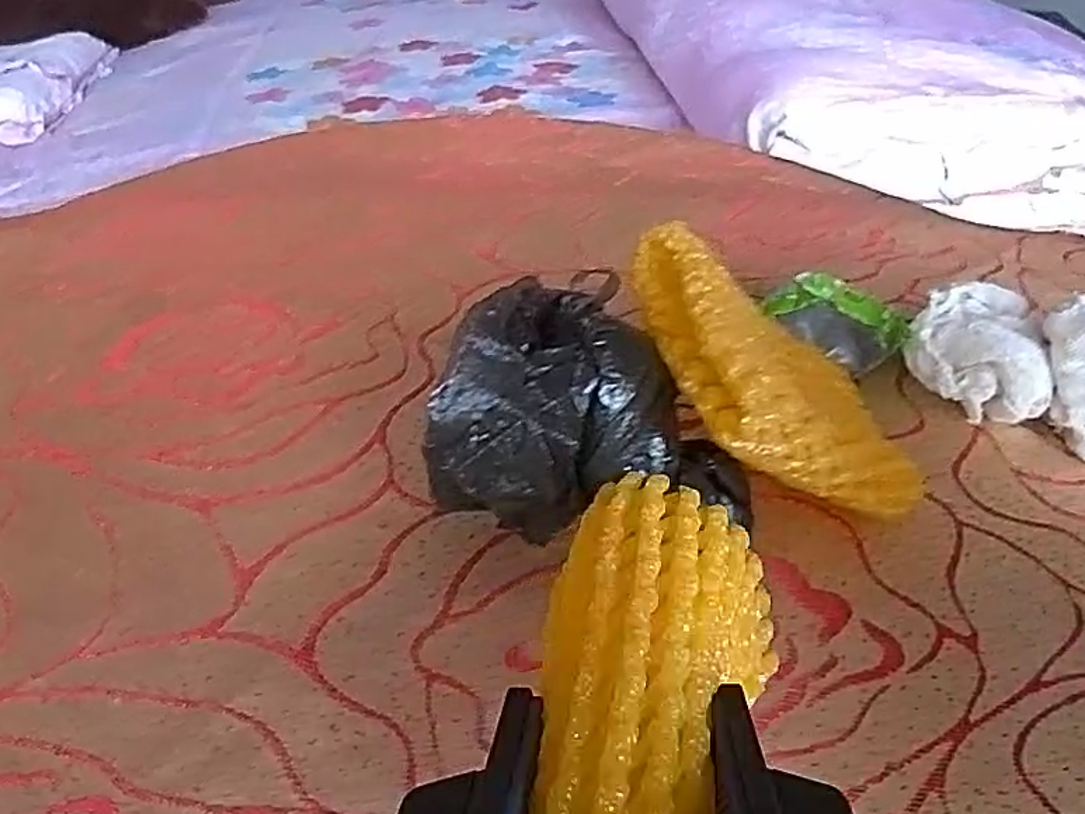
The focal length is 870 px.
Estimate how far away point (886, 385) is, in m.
0.257
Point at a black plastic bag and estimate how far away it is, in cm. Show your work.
Location: (549, 399)
Opposite edges: (427, 468), (652, 345)
Apparent size = √((652 − 427)² + (468 − 345)²) = 256 px
Real size ≈ 5.2 cm
Distance from the camera = focal length × real size / apparent size = 870 × 5.2 / 256 = 17.7 cm
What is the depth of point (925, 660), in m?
0.183
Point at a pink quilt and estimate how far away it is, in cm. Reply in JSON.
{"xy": [807, 49], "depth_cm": 66.0}
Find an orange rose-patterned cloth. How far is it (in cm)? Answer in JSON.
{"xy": [66, 588], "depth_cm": 17.1}
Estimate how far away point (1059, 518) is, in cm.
22.2
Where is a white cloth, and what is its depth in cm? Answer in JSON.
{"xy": [970, 347], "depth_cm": 23.1}
